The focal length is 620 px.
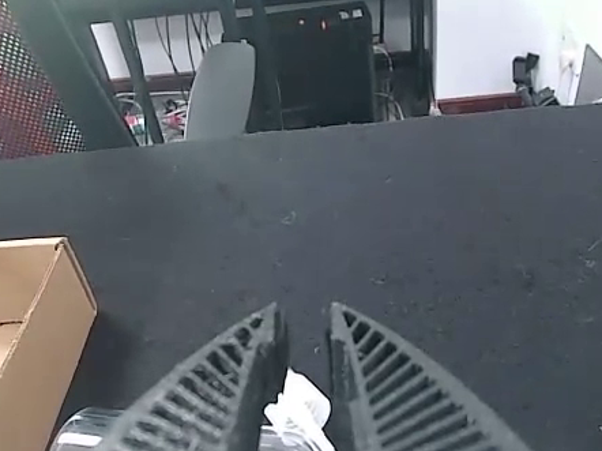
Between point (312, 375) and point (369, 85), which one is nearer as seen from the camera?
point (312, 375)

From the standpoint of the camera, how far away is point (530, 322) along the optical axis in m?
0.28

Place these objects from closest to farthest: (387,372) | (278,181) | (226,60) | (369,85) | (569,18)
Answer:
(387,372) → (278,181) → (226,60) → (569,18) → (369,85)

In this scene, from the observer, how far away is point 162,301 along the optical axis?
0.33 metres

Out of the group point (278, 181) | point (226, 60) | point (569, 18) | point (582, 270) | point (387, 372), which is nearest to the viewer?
point (387, 372)

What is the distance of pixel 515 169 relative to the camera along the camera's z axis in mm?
367

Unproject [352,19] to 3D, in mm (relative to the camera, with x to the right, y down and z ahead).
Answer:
(115, -462, 1379)

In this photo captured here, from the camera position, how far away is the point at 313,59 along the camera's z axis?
56.73 inches

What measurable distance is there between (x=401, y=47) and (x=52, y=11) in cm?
129.3

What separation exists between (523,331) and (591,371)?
3.3 cm

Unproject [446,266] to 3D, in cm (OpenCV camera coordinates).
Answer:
(7.5, 2.1, 31.6)

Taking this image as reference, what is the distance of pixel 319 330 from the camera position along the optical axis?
11.65 inches

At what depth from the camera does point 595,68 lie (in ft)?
3.51

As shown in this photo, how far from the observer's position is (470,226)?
1.103 ft

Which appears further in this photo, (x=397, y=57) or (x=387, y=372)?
(x=397, y=57)

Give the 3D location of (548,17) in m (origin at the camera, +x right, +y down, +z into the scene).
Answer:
(0.532, -0.449, 1.300)

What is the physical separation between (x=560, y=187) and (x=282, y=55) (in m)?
1.17

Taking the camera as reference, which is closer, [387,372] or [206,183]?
[387,372]

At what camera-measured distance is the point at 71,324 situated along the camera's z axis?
0.983 ft

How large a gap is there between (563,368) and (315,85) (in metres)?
1.28

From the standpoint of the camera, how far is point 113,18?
1089mm

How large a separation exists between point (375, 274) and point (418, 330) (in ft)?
0.14

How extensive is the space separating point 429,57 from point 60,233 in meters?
1.27
